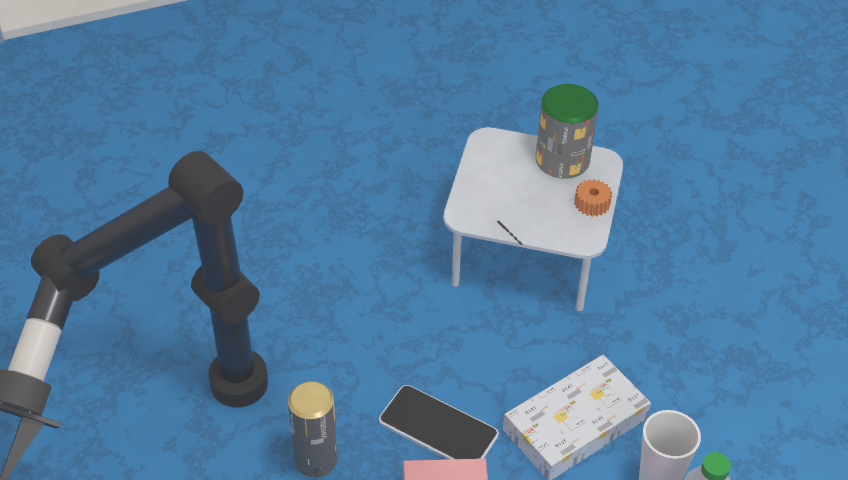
range to the gear at pixel (593,197) ... 175 cm.
the phone at pixel (437,425) to the box at pixel (576,417) straight line ... 17 cm.
range to the point at (532,104) ... 209 cm.
